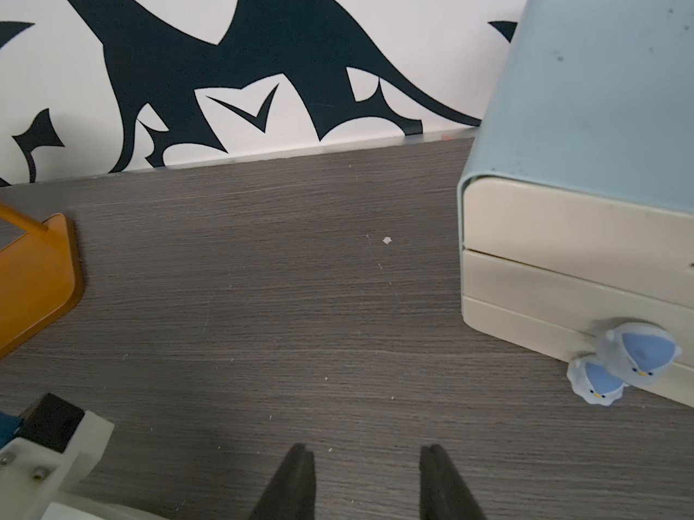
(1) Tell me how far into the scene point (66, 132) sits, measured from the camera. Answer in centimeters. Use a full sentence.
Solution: Seen from the camera, point (66, 132) lies at a depth of 48.4 centimeters.
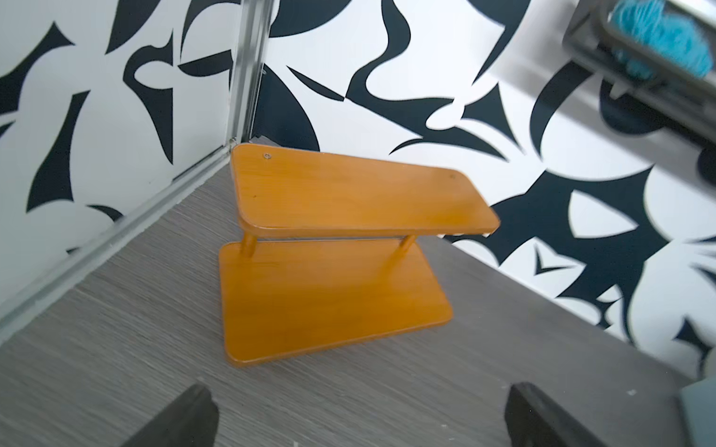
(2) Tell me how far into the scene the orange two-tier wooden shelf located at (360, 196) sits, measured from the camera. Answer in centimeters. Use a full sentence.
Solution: Seen from the camera, the orange two-tier wooden shelf located at (360, 196) lies at a depth of 30.7 centimeters.
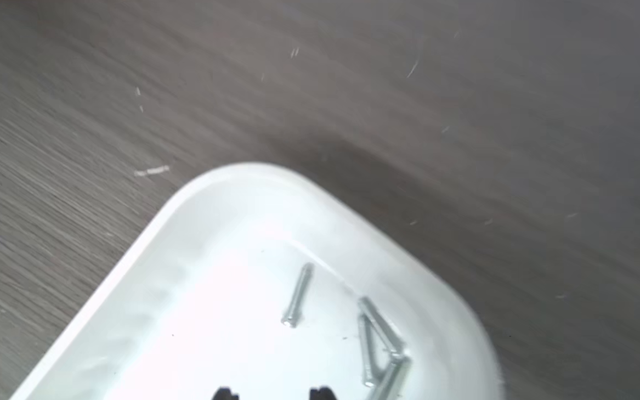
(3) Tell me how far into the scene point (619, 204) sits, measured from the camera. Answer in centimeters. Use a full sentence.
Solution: Seen from the camera, point (619, 204) lies at a depth of 23.8 centimeters.
